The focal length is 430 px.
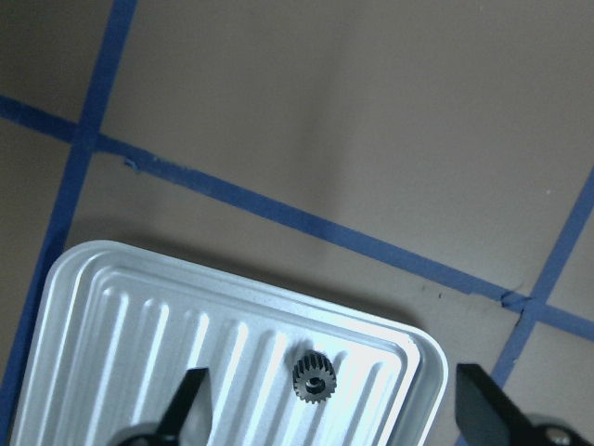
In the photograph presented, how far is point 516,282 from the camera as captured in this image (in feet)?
0.739

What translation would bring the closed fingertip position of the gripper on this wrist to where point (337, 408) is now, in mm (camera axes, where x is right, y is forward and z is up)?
(9, 70, -41)

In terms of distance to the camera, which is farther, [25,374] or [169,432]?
[25,374]

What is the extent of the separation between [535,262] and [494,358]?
56 millimetres

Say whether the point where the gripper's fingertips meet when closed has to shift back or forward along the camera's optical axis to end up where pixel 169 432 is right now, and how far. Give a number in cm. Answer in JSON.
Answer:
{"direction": "back", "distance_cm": 5.0}

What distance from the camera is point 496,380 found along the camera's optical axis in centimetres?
23.5

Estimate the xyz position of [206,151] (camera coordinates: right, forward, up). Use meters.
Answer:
(-0.044, 0.206, 0.034)

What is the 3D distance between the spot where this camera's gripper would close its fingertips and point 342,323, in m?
0.063

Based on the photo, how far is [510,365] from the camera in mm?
234

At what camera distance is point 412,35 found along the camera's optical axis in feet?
0.656

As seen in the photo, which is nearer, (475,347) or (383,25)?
(383,25)

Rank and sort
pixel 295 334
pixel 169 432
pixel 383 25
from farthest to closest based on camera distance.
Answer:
pixel 295 334 → pixel 383 25 → pixel 169 432

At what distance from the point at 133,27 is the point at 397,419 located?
9.31 inches

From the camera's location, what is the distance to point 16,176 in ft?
0.662

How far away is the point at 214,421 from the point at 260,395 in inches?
1.11

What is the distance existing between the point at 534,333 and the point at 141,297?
20.6 centimetres

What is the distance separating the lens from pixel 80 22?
191 mm

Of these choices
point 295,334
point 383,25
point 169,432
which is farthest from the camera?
point 295,334

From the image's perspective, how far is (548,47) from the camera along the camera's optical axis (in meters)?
0.204

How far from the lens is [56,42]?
0.192m

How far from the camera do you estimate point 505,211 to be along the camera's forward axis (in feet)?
0.716

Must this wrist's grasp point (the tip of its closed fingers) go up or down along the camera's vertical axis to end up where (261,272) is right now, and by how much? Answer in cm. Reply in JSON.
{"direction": "up", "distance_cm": 3.3}

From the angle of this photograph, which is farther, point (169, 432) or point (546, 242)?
point (546, 242)

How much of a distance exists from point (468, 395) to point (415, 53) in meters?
0.149

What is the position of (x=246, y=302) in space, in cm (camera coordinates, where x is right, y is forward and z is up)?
(-2.6, 21.7, -4.0)

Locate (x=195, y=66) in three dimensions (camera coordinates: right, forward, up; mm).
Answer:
(-47, 197, 72)

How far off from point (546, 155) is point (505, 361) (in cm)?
11.1
